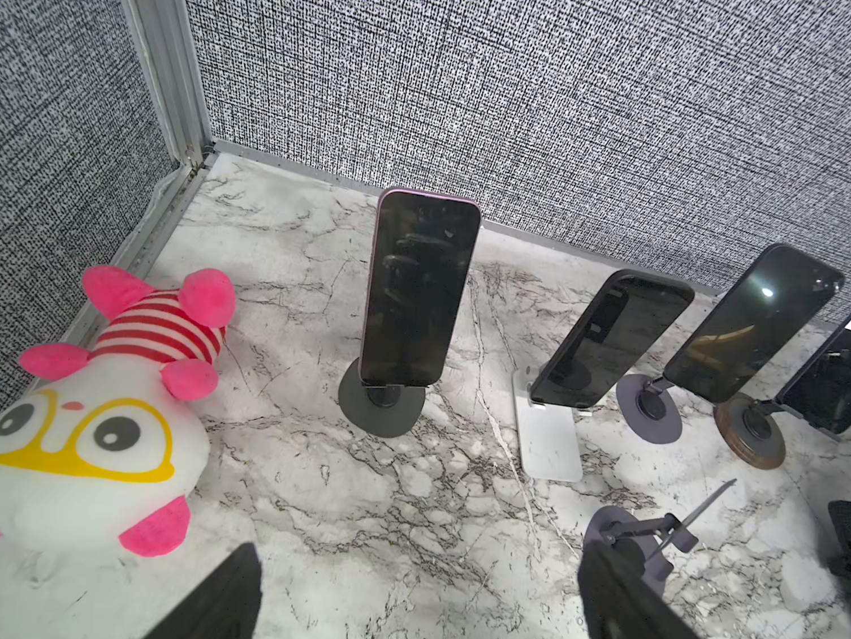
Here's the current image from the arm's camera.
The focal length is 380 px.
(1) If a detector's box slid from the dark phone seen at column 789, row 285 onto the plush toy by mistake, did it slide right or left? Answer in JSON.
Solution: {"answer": "left"}
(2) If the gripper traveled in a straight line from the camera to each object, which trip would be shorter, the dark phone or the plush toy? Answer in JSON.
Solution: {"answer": "the plush toy"}
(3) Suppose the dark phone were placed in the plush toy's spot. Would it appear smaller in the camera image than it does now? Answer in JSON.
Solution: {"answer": "no"}
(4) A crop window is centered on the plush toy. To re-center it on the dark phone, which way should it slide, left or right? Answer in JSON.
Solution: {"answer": "right"}
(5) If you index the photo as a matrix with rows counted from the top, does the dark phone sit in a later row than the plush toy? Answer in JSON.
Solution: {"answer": "no"}
